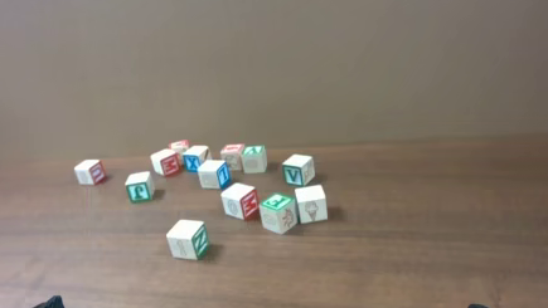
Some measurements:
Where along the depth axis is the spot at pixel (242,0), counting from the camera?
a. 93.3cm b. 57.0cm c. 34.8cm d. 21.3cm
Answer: b. 57.0cm
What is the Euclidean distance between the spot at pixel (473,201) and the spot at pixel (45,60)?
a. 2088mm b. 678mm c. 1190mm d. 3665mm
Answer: b. 678mm
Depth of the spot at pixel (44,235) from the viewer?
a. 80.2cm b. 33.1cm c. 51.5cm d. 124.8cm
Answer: c. 51.5cm
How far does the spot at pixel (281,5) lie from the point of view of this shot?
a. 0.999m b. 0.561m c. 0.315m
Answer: b. 0.561m
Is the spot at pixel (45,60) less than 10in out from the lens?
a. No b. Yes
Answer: a. No
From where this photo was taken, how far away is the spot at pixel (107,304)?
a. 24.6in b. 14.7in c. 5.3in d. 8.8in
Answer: b. 14.7in
